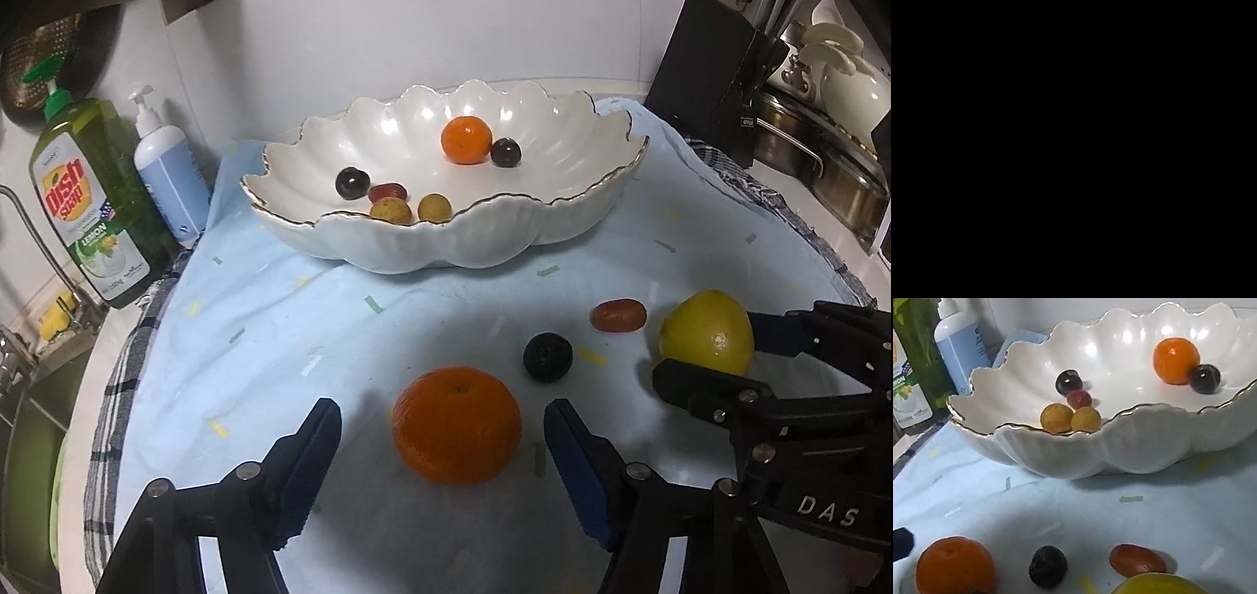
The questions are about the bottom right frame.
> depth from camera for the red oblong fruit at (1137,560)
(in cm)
It's about 14.1 cm away.
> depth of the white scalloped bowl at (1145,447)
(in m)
It's 0.150 m away.
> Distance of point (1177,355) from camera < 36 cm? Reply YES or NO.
YES
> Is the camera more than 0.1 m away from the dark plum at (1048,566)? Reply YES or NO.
YES
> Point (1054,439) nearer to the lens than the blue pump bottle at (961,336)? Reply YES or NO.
YES
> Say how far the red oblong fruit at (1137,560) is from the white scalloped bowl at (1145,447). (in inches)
Straight line: 2.1 in.
